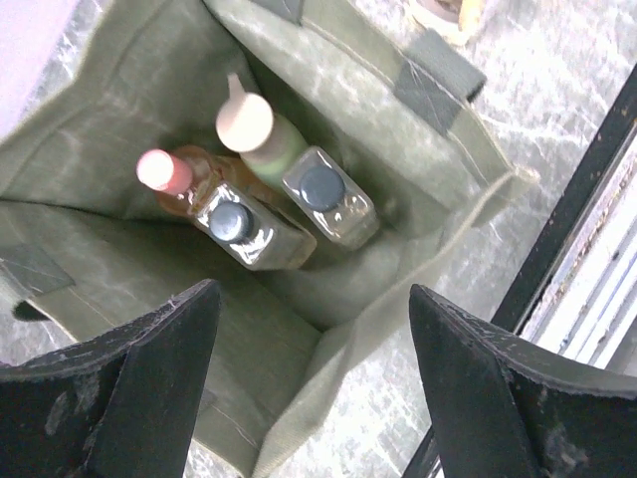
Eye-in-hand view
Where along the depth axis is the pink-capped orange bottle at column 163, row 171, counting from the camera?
29.6 cm or so.
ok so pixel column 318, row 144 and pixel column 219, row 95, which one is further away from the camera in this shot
That's pixel column 318, row 144.
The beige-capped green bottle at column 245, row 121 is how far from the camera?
Roughly 30.8 cm from the viewpoint.
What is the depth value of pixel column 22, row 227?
23.9 cm, roughly.
